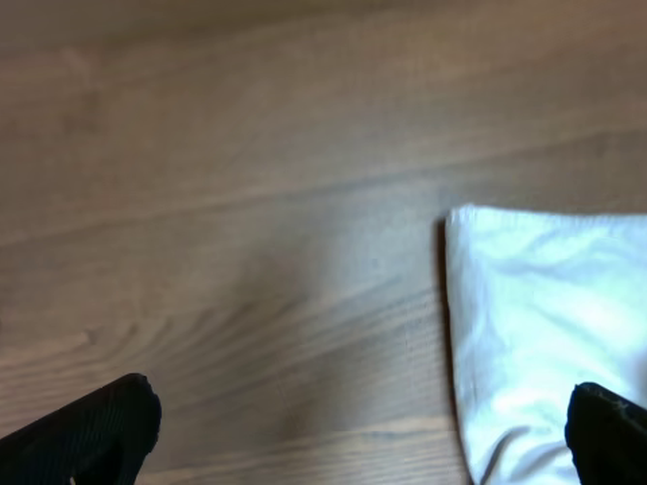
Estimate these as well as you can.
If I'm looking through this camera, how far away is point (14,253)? 0.396 metres.
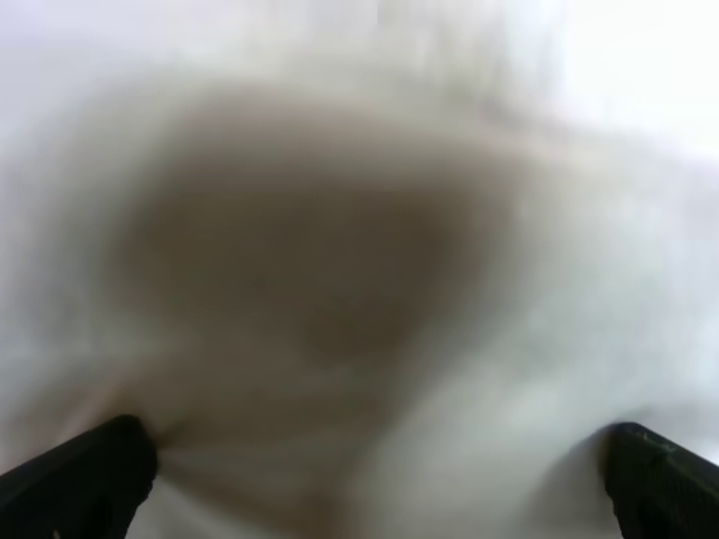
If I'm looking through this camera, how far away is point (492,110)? 0.096 metres.
